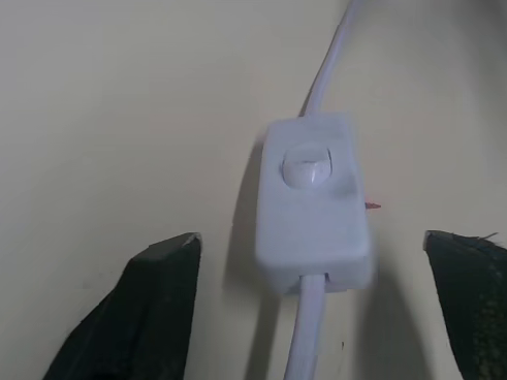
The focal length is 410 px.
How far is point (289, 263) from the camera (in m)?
0.087
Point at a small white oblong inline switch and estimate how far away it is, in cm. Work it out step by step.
Position in the image: (307, 162)
Edge pixels: (283, 166), (330, 166)
Apparent size = 330 - 283 = 47 px
Actual size: about 1.2 cm
Depth = focal length * actual size / apparent size = 410 * 1.2 / 47 = 10.5 cm
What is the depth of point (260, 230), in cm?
9.2
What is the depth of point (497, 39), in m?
0.201
